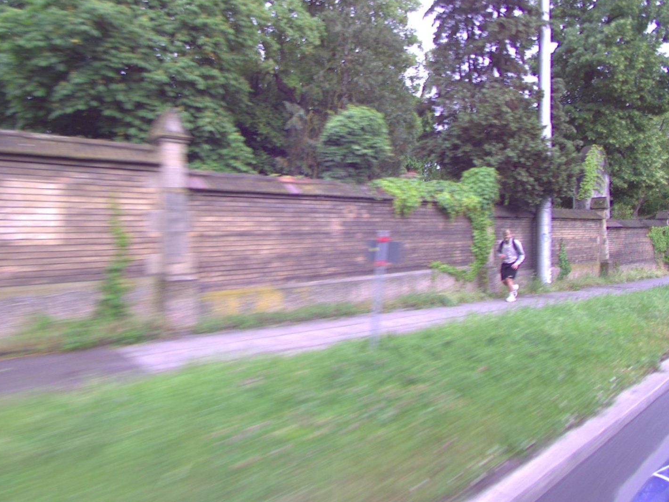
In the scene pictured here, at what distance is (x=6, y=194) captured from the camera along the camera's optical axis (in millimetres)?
5325

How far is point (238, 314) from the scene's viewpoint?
726 cm

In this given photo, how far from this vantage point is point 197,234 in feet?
23.2

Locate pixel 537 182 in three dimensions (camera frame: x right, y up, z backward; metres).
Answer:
(5.35, 1.76, -12.94)

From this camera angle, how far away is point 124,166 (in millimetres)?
6272

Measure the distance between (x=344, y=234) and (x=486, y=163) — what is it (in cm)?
538

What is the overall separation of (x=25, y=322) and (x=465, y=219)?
9963 mm

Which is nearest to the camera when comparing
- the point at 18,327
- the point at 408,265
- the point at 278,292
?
the point at 18,327

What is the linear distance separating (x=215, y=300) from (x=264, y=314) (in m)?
0.82

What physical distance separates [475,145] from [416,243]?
4.77 meters

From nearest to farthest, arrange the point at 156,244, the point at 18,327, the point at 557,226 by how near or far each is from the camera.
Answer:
1. the point at 18,327
2. the point at 156,244
3. the point at 557,226

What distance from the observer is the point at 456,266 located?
1194 centimetres

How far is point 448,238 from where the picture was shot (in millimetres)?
11764

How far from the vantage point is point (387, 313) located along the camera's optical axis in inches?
350

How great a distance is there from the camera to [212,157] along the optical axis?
15.8 meters

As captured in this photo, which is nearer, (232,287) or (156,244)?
(156,244)

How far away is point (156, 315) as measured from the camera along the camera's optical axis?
6.52 meters

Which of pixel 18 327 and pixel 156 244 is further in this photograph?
pixel 156 244

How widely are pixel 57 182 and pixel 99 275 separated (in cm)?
127

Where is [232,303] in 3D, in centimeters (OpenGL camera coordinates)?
(-166, -82, -753)

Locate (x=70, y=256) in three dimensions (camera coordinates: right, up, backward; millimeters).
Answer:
(-3461, -67, -5854)

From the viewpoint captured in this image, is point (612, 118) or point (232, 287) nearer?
point (232, 287)

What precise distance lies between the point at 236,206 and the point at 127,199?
1782 millimetres
